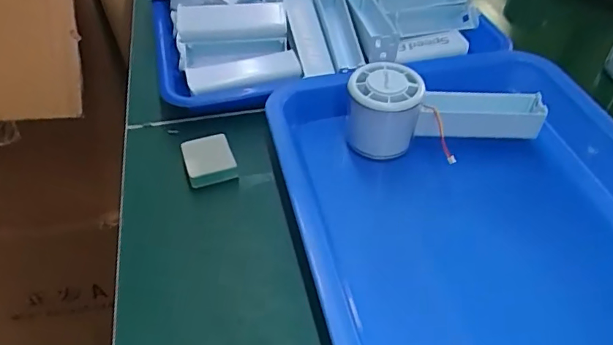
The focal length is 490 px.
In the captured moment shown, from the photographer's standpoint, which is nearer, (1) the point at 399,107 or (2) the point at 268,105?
(1) the point at 399,107

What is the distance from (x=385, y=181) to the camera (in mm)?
418

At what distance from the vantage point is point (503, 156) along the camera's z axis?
401mm

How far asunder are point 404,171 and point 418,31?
0.555ft

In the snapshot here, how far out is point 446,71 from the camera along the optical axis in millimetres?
435

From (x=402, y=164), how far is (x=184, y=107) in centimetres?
19.0

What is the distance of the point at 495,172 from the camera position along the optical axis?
40.7 cm

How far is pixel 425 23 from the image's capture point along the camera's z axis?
500mm

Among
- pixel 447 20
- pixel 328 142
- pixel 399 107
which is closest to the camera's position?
pixel 399 107

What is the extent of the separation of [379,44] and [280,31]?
93 millimetres

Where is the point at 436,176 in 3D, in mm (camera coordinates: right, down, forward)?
(109, 3, 413)

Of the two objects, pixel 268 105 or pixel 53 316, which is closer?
pixel 268 105

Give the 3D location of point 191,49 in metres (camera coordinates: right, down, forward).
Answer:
(-0.108, -0.115, 0.459)

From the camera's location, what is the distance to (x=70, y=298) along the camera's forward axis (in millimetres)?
899

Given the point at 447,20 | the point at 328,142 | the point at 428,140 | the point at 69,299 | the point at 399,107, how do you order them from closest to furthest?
the point at 399,107
the point at 428,140
the point at 328,142
the point at 447,20
the point at 69,299

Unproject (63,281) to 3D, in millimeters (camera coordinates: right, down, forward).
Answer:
(-430, 193, 868)

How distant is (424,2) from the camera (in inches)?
19.59

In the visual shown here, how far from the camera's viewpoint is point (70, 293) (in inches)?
35.05

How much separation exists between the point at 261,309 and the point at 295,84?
19.4 cm

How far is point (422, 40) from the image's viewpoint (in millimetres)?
488

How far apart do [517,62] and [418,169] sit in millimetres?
139

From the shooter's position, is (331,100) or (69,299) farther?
(69,299)

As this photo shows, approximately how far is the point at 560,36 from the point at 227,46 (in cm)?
52.8
